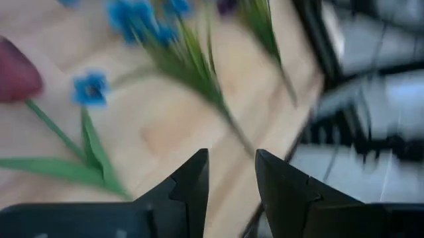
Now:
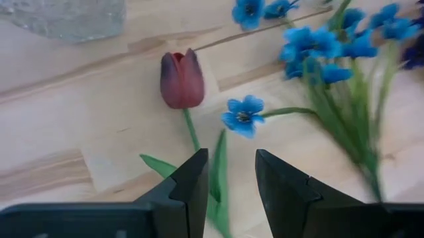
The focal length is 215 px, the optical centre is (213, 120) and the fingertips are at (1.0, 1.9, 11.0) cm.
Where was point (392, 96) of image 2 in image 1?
[215, 40]
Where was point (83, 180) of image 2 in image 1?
out of view
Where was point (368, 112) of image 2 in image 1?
[203, 57]
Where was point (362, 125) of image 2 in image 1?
[201, 69]
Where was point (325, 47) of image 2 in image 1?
[142, 10]
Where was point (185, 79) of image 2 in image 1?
[10, 71]
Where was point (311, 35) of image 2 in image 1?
[128, 4]
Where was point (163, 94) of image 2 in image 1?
out of view
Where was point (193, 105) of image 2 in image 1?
[34, 93]
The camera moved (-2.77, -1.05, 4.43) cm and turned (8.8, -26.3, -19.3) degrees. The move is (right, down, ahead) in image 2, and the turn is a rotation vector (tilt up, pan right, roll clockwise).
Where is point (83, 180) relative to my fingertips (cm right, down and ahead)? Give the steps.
In image 1: out of view, so can't triangulate
Depth ≈ 17.1 cm
Right of the camera ≈ -10.5 cm
Down from the camera ≈ 4.8 cm
From the fingertips = (right, down, depth) − fingertips = (-10.5, 4.8, 17.1) − (1.0, 1.9, 11.0) = (-11.5, 2.9, 6.1) cm
If I closed now, would that point be between the fingertips? no
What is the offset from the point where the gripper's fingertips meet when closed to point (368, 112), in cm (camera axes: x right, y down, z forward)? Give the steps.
In image 1: (203, 57)
Lens distortion: small
With the camera's turn undone = (203, 57) rotated by (-8.8, 26.3, 19.3) degrees = (322, 105)
Disparity in x = 322 − 368 = -46 px
Pixels from centre = 322 − 213 = 109 px
Depth = (focal length × move right − pixels from centre × move ahead) ÷ disparity = (215 × (-2.77) − 109 × 4.43) ÷ (-46) = (-595.55 − 482.87) ÷ (-46) = -1078.42 ÷ (-46) = 23.4 cm
Right of the camera ≈ 17.0 cm
Down from the camera ≈ -1.0 cm
From the fingertips = (right, down, depth) − fingertips = (17.0, -1.0, 23.4) − (1.0, 1.9, 11.0) = (16.0, -2.9, 12.4) cm
If I closed now, would that point be between the fingertips? no
